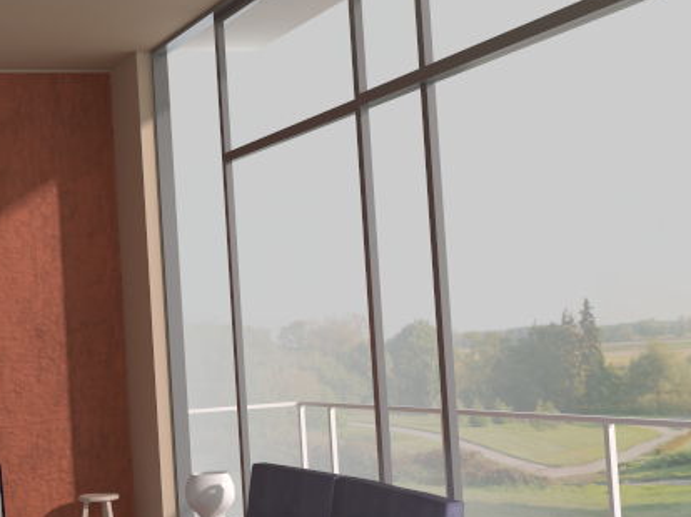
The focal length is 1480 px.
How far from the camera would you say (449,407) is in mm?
5480

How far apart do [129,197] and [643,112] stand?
17.0 meters

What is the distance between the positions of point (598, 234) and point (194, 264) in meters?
7.02

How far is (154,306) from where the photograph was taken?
8.37 meters

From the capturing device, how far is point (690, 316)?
24.1 meters

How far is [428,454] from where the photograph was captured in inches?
990

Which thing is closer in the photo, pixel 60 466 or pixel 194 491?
pixel 194 491

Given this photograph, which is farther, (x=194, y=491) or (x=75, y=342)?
(x=75, y=342)

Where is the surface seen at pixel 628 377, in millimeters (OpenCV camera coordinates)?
(4500, 1918, 24341)

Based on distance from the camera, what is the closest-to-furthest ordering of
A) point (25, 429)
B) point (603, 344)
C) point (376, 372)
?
point (376, 372) < point (25, 429) < point (603, 344)

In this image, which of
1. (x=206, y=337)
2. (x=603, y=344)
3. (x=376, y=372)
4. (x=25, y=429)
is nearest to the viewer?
(x=376, y=372)

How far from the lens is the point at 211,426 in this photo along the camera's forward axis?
85.9ft

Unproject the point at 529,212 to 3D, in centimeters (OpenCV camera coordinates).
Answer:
(301, -75, 2484)

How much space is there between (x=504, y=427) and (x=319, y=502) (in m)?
19.7

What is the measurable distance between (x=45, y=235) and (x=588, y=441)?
17023 millimetres

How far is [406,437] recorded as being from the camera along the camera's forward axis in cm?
2525

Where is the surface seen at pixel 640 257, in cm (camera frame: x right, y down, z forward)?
(468, -1, 2435)

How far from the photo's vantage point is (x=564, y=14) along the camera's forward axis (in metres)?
4.62

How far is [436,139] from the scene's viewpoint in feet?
18.2

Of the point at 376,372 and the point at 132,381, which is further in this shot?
the point at 132,381

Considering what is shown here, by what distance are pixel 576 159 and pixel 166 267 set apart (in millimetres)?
17046

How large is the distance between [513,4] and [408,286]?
500 cm

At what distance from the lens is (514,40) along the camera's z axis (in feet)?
16.0
